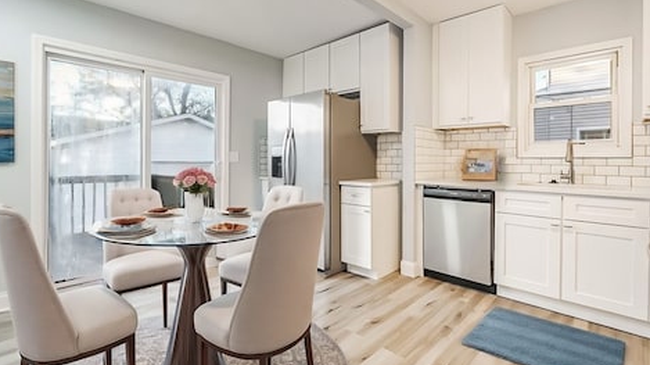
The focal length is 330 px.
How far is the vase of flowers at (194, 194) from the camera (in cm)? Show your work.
Opposite edges: (194, 166), (194, 222)
Real size: about 31.9 cm
Apparent size = 222 - 166 = 56 px
Depth = focal length * real size / apparent size = 330 * 31.9 / 56 = 188.0 cm
